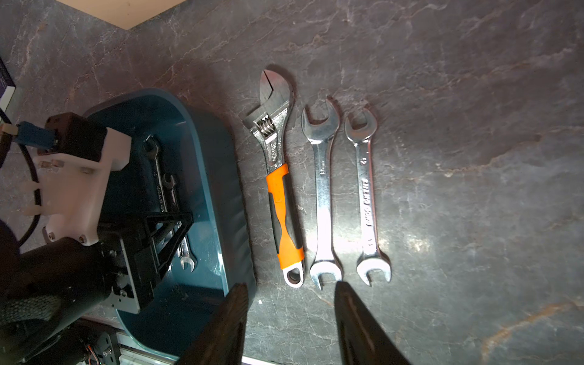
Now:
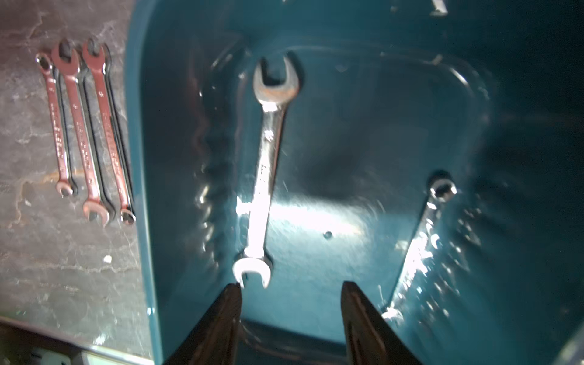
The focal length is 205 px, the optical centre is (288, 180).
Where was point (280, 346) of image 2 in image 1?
[200, 300]
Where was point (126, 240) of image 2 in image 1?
hidden
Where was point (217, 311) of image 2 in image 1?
on the gripper
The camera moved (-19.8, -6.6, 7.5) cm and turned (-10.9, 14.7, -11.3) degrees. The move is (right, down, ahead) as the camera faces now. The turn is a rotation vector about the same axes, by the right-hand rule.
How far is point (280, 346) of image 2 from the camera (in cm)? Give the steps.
Match in image 1: (200, 300)
Lens distortion: small, but non-square pixels can throw off triangulation
Depth by eye ≈ 17.4 cm
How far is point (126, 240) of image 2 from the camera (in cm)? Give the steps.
Match in image 1: hidden, so can't triangulate
Depth by eye ≈ 17.5 cm
